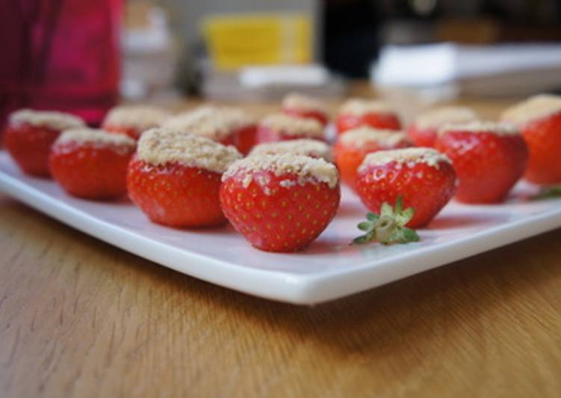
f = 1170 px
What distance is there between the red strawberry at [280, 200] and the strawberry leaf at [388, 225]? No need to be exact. 0.04 m
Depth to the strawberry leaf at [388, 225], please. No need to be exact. 0.35 m
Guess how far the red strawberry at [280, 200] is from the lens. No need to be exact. 0.34 m
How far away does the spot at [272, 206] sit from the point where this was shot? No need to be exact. 0.34 m
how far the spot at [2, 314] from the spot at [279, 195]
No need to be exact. 0.09 m
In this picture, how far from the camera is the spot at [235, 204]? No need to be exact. 0.35 m
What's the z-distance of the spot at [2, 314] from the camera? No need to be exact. 0.33 m
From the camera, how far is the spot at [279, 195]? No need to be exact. 0.34 m
